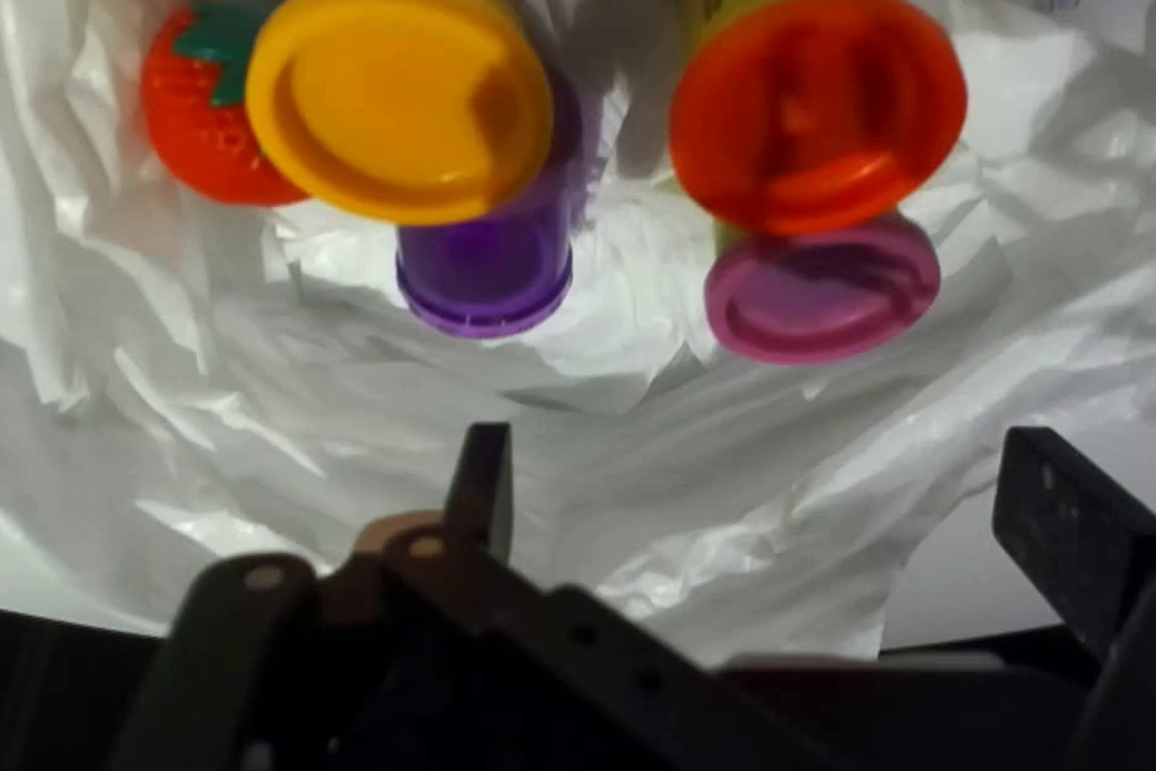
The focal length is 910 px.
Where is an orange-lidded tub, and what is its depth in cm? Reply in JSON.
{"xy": [397, 78], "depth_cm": 15.1}
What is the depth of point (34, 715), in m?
1.225
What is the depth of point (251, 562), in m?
0.107
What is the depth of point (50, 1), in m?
0.157
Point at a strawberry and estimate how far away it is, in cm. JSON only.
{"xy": [206, 109], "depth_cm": 17.6}
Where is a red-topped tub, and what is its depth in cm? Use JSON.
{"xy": [817, 97], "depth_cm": 15.9}
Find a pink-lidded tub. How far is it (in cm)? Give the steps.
Position in the image: (823, 295)
Edges: (707, 312), (939, 274)
Size in pixels = √((939 − 707)² + (312 − 274)²) = 235 px
Real size ≈ 5.1 cm
Distance from the camera = focal length × real size ÷ size in pixels = 910 × 5.1 ÷ 235 = 19.7 cm
